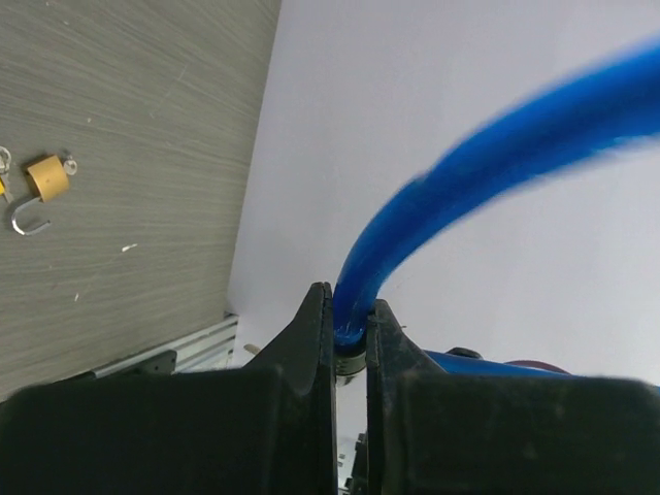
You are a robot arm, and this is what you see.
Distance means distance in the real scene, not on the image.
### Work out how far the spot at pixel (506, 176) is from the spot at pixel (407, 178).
Just about 74.6 centimeters.

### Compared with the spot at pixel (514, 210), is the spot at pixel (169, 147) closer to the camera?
yes

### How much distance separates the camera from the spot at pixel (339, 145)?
About 84.2 centimeters from the camera.

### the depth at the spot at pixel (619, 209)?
71.8 centimeters from the camera.

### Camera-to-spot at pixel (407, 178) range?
Its depth is about 81.2 centimeters.

